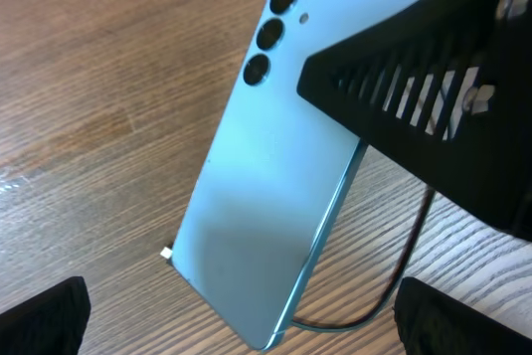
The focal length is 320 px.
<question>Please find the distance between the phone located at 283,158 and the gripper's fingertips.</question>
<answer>5.3cm.</answer>
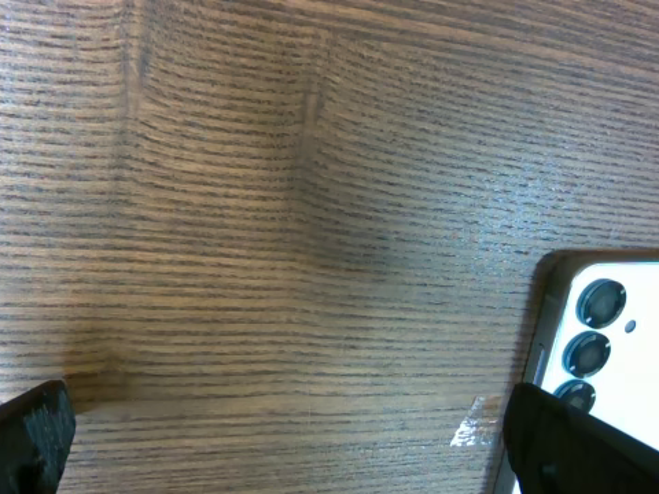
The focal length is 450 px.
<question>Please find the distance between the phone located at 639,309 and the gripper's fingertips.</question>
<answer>10.8cm.</answer>
